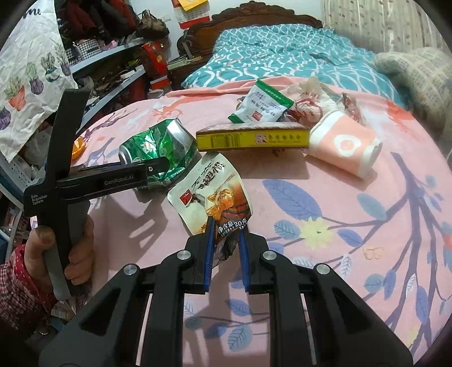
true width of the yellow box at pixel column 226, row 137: 0.026 m
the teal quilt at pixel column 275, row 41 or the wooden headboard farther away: the wooden headboard
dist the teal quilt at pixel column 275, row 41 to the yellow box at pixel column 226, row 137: 1.619 m
